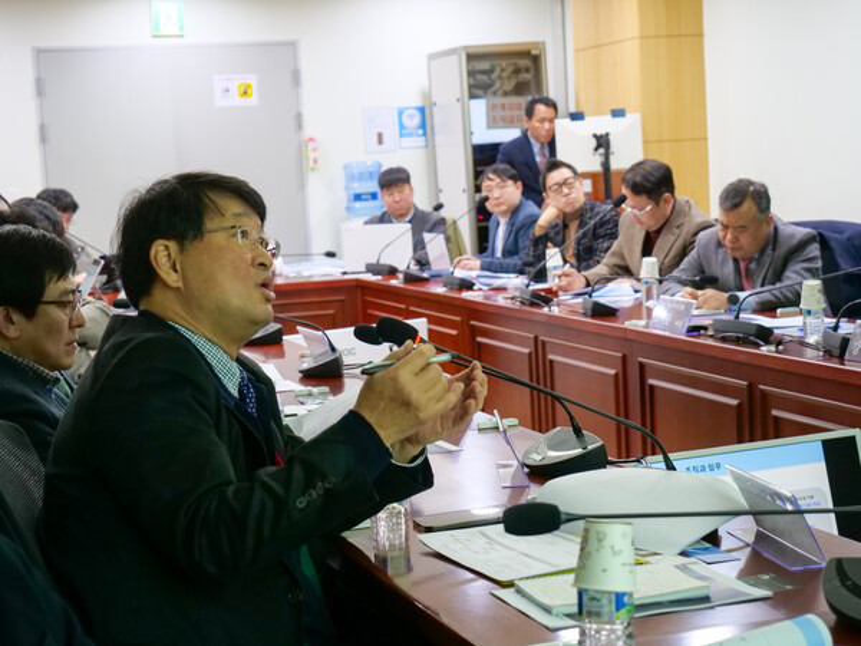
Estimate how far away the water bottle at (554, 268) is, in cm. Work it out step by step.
Opposite edges: (549, 247), (553, 283)
Actual size parallel to the image plane ≈ 15.0 cm
Size in pixels = √((553 − 549)² + (283 − 247)²) = 36 px
Focal length ≈ 1590 px
Distance = focal length × actual size ÷ size in pixels = 1590 × 15.0 ÷ 36 = 662.5 cm
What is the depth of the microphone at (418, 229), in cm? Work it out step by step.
Opposite edges: (366, 219), (428, 268)
Actual size parallel to the image plane ≈ 40.1 cm
Size in pixels = √((428 − 366)² + (268 − 219)²) = 79 px
Distance = focal length × actual size ÷ size in pixels = 1590 × 40.1 ÷ 79 = 807.1 cm
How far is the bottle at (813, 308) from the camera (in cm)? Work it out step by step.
Opposite edges: (812, 279), (812, 345)
Actual size parallel to the image plane ≈ 19.2 cm
Size in pixels = 345 − 279 = 66 px
Distance = focal length × actual size ÷ size in pixels = 1590 × 19.2 ÷ 66 = 462.5 cm
